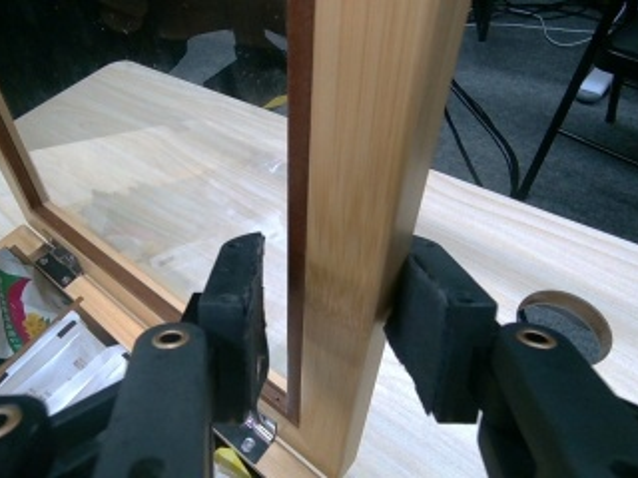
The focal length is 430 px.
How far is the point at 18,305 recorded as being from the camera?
221mm

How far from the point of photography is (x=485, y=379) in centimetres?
7.4

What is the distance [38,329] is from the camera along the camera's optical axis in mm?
217

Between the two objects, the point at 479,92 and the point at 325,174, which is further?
the point at 479,92

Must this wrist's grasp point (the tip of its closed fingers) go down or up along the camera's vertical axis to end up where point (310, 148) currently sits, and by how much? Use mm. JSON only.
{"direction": "up", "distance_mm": 21}

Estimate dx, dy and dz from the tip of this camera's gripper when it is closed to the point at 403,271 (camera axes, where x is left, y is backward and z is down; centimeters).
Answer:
(-1.6, 2.4, 0.0)

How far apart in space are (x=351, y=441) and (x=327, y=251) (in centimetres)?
8.2

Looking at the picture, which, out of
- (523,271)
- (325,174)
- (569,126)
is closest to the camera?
(325,174)

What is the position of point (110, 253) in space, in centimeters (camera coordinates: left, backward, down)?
(10.3, -20.7, 0.7)

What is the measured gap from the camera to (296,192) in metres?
0.08

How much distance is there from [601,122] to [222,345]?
1.57m

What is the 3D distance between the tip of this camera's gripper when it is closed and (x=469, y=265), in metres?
0.21

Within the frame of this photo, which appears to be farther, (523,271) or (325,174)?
(523,271)

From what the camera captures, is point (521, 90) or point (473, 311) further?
point (521, 90)

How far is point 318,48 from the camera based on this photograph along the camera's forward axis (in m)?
0.06

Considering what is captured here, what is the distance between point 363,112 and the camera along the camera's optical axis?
63mm

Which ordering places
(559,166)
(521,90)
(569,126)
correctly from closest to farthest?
1. (559,166)
2. (569,126)
3. (521,90)

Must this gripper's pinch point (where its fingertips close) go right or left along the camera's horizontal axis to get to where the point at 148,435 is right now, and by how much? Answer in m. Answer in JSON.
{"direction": "left", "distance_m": 0.020}

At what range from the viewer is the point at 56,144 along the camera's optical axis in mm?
186

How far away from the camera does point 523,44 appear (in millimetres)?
1640

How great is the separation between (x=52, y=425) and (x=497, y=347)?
6.6 cm

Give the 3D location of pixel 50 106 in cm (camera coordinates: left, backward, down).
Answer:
(11.2, -17.3, -5.6)

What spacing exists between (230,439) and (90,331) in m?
0.10

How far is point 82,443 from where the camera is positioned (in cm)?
5.8

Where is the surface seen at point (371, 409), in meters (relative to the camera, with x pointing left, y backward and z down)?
(-0.029, -0.242, 0.094)

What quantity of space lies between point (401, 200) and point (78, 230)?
0.671 ft

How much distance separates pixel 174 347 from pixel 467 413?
2.05 inches
